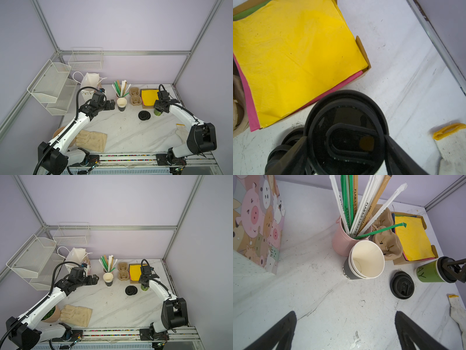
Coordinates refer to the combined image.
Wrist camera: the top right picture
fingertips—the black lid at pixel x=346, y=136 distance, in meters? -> Around 0.008 meters, I'd say.
